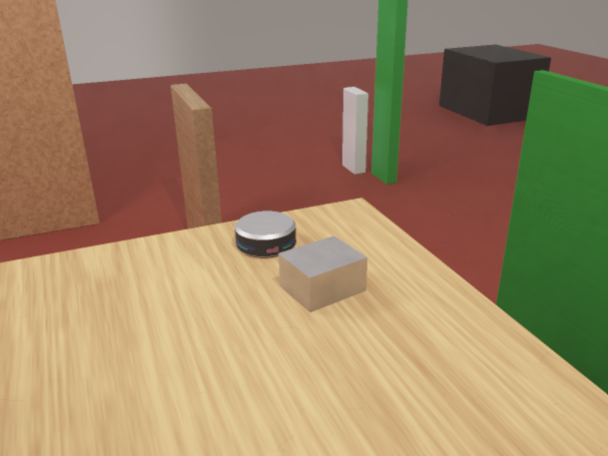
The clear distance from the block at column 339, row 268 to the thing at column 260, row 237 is 6.3 cm.
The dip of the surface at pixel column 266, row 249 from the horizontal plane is 90 degrees.
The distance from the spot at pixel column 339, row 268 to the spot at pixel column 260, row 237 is 14.6 cm.
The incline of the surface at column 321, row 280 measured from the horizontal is 90 degrees.
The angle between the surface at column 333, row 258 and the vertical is 90 degrees.
